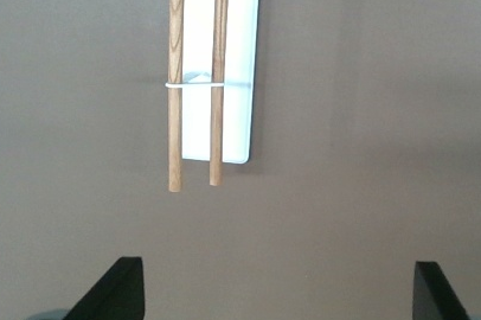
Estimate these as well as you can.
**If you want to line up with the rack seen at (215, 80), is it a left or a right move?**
Left.

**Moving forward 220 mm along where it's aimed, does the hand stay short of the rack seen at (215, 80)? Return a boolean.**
True

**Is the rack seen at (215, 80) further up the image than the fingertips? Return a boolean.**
True.

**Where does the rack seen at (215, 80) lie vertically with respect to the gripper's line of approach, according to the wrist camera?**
69 mm up.

